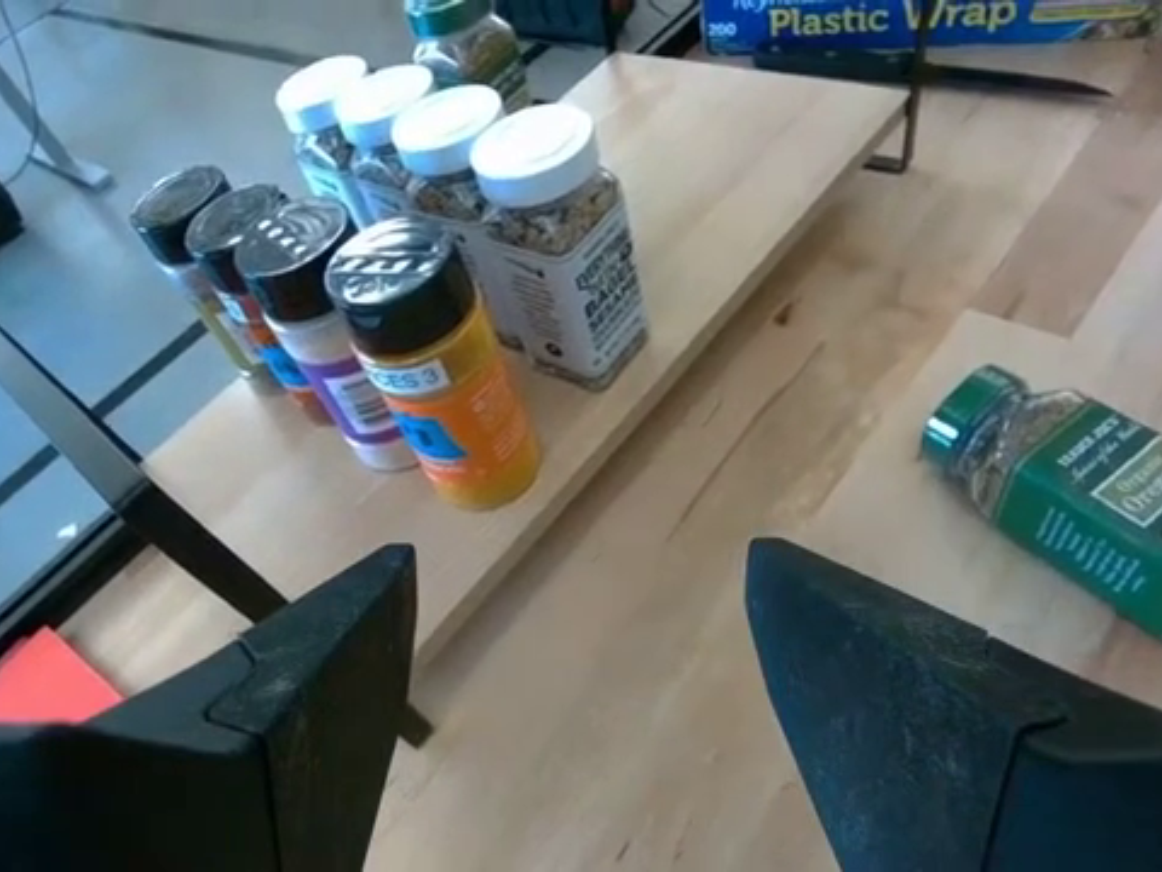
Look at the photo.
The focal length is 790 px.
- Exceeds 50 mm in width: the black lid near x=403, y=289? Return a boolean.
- false
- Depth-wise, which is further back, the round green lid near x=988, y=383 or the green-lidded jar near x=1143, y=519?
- the round green lid
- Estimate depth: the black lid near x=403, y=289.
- 236 mm
